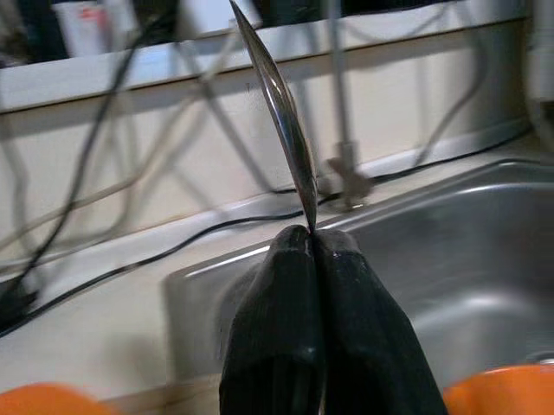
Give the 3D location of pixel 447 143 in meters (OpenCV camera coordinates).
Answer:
(0.280, -0.105, 0.578)

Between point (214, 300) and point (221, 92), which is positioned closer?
point (214, 300)

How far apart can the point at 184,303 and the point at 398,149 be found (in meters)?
0.398

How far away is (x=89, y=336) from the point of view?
1.055 feet

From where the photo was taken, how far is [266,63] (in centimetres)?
8.7

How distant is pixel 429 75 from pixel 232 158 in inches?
13.14

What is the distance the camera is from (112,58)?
36.0 cm

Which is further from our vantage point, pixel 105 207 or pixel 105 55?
pixel 105 207

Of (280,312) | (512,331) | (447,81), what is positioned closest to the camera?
(280,312)

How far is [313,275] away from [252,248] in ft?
1.136

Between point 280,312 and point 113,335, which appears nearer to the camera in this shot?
point 280,312

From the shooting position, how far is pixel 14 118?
0.353m

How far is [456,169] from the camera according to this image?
534 millimetres

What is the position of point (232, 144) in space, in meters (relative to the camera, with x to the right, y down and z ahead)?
(-0.061, -0.081, 0.456)

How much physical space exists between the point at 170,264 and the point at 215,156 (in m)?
0.147

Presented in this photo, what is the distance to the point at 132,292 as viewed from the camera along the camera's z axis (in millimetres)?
379

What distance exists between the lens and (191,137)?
434mm

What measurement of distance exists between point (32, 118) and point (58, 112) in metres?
0.025

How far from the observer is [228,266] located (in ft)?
1.279

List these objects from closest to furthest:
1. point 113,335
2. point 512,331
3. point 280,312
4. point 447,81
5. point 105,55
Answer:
1. point 280,312
2. point 113,335
3. point 105,55
4. point 512,331
5. point 447,81

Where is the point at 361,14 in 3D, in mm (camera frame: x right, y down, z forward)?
(103, -243, 437)

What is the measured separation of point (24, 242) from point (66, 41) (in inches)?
8.61

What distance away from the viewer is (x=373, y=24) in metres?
0.448
